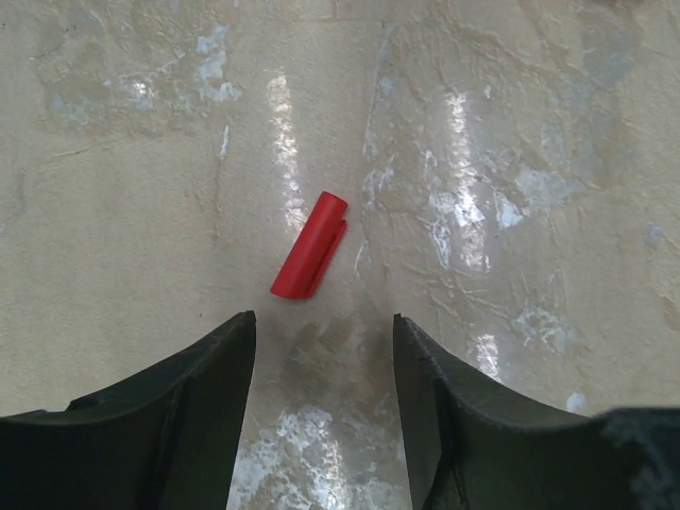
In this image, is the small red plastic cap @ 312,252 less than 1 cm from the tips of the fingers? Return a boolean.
False
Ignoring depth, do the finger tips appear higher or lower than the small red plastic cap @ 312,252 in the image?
Lower
